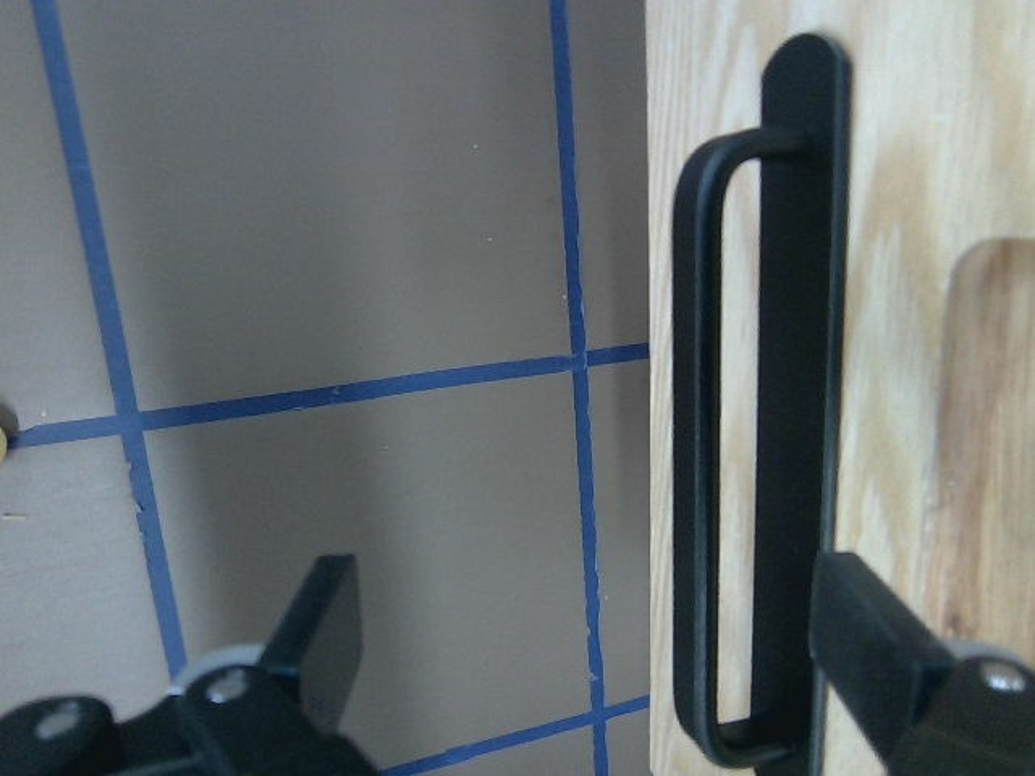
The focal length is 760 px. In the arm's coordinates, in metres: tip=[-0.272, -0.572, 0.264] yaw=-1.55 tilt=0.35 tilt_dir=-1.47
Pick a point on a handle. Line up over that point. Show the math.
Handle: pixel (799, 141)
Going straight down, the gripper lands at: (394, 375)
Gap right in the picture ~ 0.075 m
Gap up in the picture ~ 0.092 m
Picture right, in the arm's axes = (cos(yaw), sin(yaw)) = (cos(-1.55), sin(-1.55)) = (0.021, -1.000)
Picture up, in the arm's axes = (-sin(yaw), cos(yaw)) = (1.000, 0.021)
Move = gap right * picture right + gap up * picture up = 0.075 * (0.021, -1.000) + 0.092 * (1.000, 0.021) = (0.094, -0.073) m
New position = tip + move = (-0.272, -0.572) + (0.094, -0.073) = (-0.178, -0.645) m
Length of the move = sqrt(0.094**2 + (-0.073)**2) = 0.119 m
Lined up before the move (within 0.02 m)? 0.119 >= 0.02, so no
